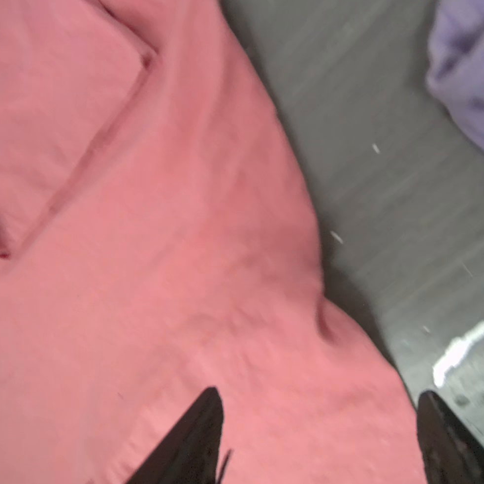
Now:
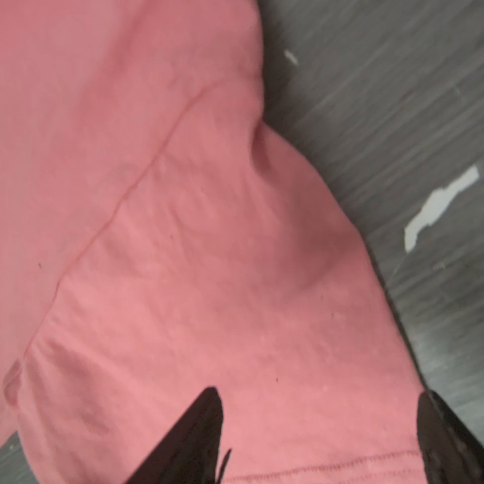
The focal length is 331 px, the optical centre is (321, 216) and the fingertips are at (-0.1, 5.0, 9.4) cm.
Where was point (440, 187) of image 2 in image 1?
[458, 337]
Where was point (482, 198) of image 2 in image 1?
out of view
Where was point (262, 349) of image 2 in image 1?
[317, 470]
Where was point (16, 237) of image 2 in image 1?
[100, 370]
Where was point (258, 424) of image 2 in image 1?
out of view
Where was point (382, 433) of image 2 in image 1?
out of view
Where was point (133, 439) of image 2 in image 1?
out of view
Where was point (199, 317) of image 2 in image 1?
[260, 441]
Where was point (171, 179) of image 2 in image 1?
[244, 331]
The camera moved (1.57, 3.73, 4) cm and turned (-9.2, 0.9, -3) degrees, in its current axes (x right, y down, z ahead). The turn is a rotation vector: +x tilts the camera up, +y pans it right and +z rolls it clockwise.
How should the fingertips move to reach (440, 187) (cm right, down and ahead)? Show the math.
Same point in image 1: (458, 337)
Lens distortion: small, but non-square pixels can throw off triangulation
Depth ≈ 11.0 cm
Right of the camera = (x − centre x) × depth / focal length = (440 − 321) × 11.0 / 331 = 4.0 cm
Down from the camera = (y − centre y) × depth / focal length = (187 − 216) × 11.0 / 331 = -1.0 cm
Offset = (right, down, depth) − fingertips = (4.0, -1.0, 11.0) − (-0.1, 5.0, 9.4) = (4.1, -6.0, 1.6) cm
Would the fingertips close on that exact spot? no
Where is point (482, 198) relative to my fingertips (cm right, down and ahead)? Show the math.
Same point in image 1: out of view, so can't triangulate
Depth ≈ 10.7 cm
Right of the camera = (x − centre x) × depth / focal length = (482 − 321) × 10.7 / 331 = 5.2 cm
Down from the camera = (y − centre y) × depth / focal length = (198 − 216) × 10.7 / 331 = -0.6 cm
Offset = (right, down, depth) − fingertips = (5.2, -0.6, 10.7) − (-0.1, 5.0, 9.4) = (5.3, -5.6, 1.3) cm
Would the fingertips close on that exact spot? no
